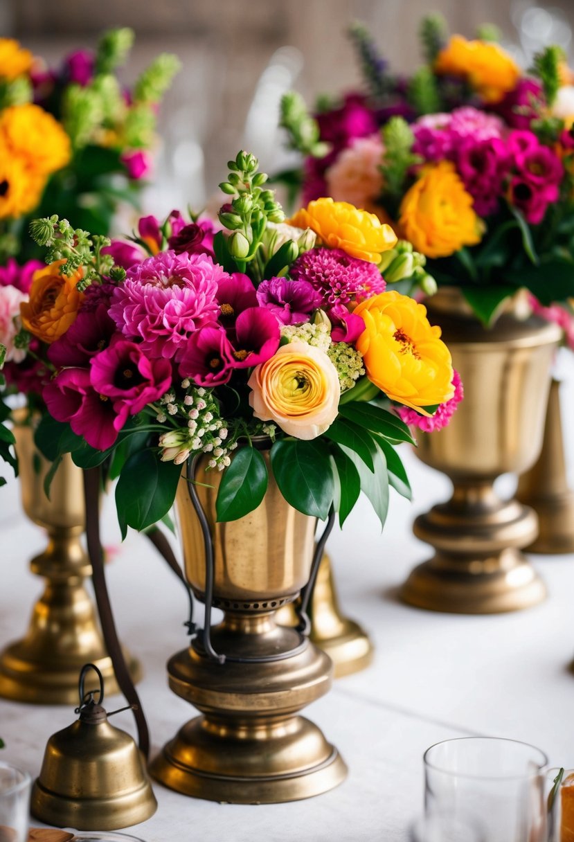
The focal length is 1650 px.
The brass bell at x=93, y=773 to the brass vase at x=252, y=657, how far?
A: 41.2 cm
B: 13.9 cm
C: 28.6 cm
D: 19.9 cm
B

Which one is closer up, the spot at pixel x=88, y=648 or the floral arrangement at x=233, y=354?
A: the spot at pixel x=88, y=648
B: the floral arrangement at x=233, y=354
B

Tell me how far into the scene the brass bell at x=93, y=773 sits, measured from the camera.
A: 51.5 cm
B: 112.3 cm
B

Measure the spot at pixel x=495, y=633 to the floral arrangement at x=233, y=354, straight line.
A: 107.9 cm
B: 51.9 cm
B

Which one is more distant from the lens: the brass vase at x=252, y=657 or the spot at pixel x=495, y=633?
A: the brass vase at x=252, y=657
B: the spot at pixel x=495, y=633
B

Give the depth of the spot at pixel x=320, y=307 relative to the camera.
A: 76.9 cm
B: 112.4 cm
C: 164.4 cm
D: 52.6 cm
B

